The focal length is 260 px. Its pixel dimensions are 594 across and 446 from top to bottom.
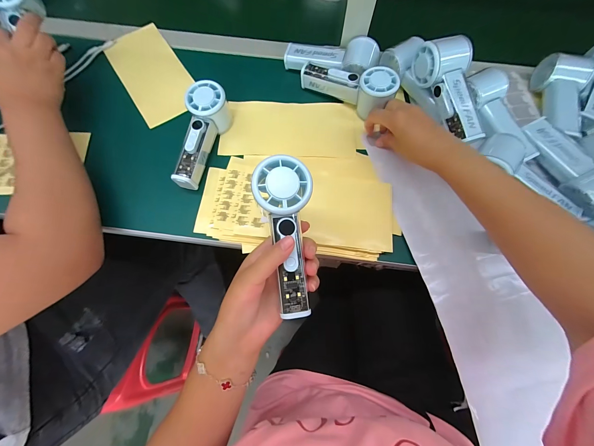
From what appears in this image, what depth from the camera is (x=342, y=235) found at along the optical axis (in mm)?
368

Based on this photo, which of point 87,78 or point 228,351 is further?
point 87,78

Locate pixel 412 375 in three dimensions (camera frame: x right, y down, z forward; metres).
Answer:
(0.192, 0.252, 0.429)

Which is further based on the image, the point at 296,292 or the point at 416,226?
the point at 416,226

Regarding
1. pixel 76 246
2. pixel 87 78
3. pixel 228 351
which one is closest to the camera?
pixel 228 351

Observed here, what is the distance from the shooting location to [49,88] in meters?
0.351

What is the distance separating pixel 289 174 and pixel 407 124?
192 millimetres

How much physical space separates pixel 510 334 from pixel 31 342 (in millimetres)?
690

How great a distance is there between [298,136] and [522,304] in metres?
0.383

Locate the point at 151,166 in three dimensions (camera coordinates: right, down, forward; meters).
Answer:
(-0.227, -0.088, 0.401)

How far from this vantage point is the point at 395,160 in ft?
1.322

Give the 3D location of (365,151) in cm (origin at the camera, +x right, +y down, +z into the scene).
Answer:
(10.9, -11.4, 41.4)

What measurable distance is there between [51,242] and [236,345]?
0.242 m

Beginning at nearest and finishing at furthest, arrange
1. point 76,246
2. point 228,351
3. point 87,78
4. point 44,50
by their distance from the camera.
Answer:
point 228,351 < point 76,246 < point 44,50 < point 87,78

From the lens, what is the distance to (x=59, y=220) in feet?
0.973

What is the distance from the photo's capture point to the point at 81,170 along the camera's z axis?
1.137 feet

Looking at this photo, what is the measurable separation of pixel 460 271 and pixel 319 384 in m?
0.272

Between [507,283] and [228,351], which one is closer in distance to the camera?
[228,351]

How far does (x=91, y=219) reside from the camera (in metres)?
0.330

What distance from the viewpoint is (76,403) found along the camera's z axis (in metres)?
0.442

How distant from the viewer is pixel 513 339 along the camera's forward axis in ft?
1.051

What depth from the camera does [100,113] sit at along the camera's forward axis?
0.428 metres

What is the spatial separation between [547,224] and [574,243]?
0.024m
